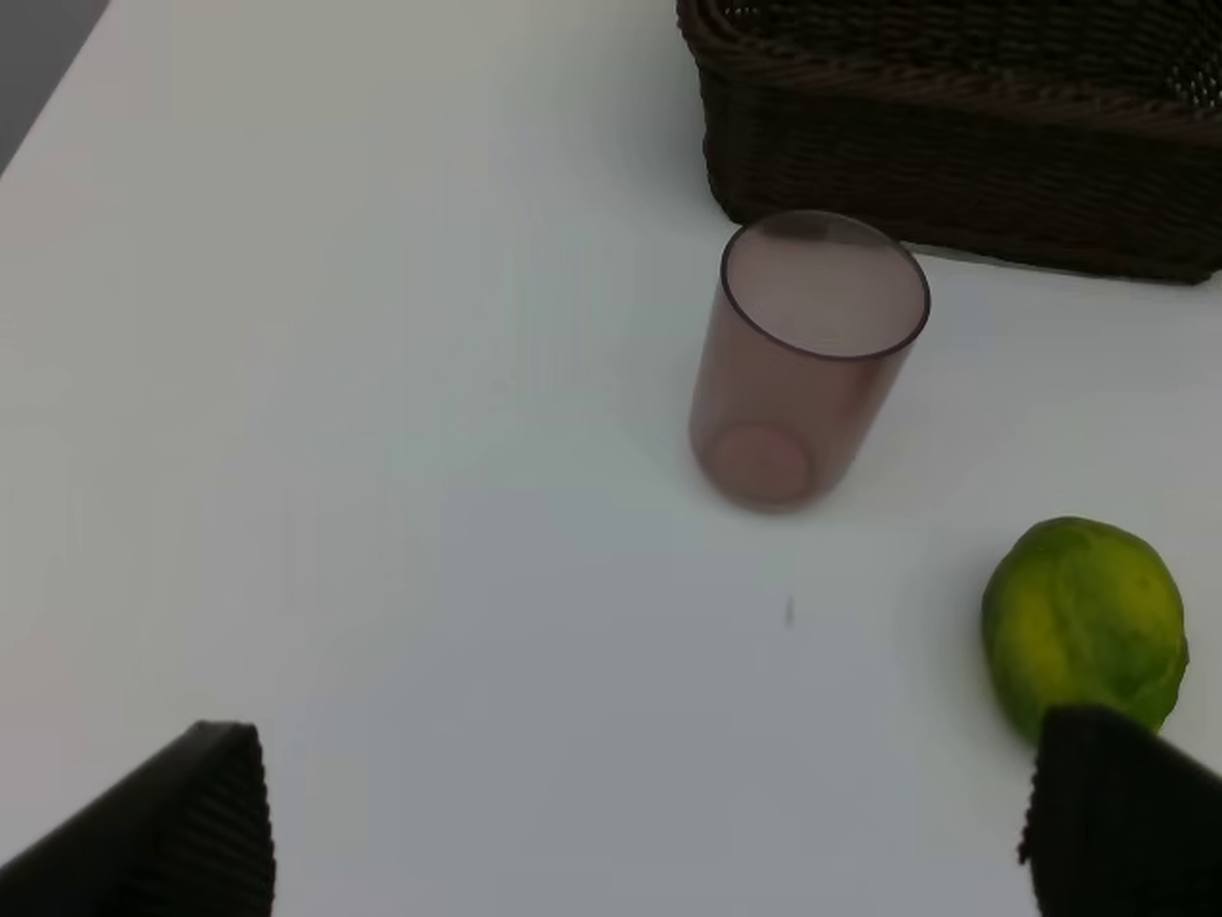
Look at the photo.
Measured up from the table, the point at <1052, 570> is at 5 centimeters.
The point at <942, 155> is 6 centimeters above the table.
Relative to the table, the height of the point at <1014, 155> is 7 centimeters.
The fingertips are 24 centimeters off the table.
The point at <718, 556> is 0 centimeters above the table.
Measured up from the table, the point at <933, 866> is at 0 centimeters.
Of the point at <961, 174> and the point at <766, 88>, the point at <961, 174> is lower.
